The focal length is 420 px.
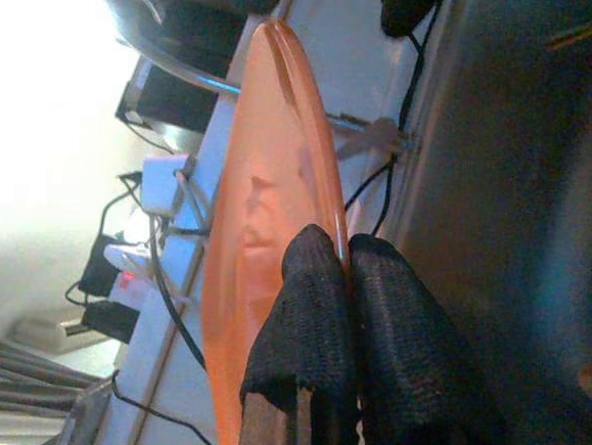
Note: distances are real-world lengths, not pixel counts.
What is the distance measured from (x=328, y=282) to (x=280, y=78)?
94 mm

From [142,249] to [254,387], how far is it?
1.575 ft

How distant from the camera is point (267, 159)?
0.193 m

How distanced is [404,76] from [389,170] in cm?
13.4

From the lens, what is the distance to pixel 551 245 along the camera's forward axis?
388 millimetres

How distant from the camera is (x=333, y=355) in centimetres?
6.1

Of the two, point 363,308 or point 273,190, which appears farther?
point 273,190

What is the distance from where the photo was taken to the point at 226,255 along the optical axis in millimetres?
254

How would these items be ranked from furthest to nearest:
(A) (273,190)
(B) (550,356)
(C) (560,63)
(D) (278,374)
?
(C) (560,63), (B) (550,356), (A) (273,190), (D) (278,374)

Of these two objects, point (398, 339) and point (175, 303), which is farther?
point (175, 303)

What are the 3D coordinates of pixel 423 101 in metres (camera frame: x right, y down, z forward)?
(0.146, -0.137, 0.463)

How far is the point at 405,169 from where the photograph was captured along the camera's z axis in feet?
1.489

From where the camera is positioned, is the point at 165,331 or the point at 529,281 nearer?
the point at 529,281

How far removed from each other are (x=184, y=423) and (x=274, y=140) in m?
0.400

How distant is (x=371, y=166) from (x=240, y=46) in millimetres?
215

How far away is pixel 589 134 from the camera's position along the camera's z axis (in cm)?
38.6

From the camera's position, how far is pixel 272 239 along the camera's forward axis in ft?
0.641

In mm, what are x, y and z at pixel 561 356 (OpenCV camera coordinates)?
(223, 113, 336)

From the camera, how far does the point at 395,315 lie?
0.216 feet

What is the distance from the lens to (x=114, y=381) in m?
0.461

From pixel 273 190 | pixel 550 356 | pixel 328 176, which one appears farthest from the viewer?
pixel 550 356

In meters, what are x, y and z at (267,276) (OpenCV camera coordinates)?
(-0.014, 0.026, 0.198)

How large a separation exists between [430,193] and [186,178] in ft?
0.893
